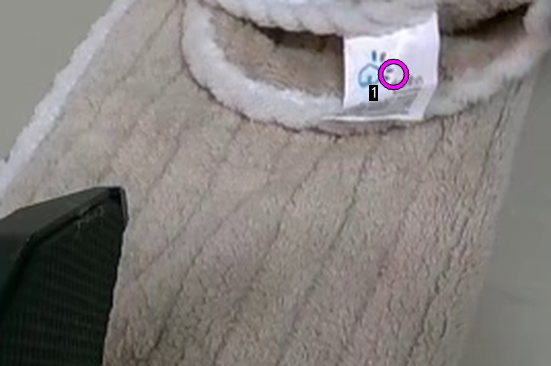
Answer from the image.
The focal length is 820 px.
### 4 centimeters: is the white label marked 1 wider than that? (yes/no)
No.

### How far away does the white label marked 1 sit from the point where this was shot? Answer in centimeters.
Roughly 19.6 centimeters.

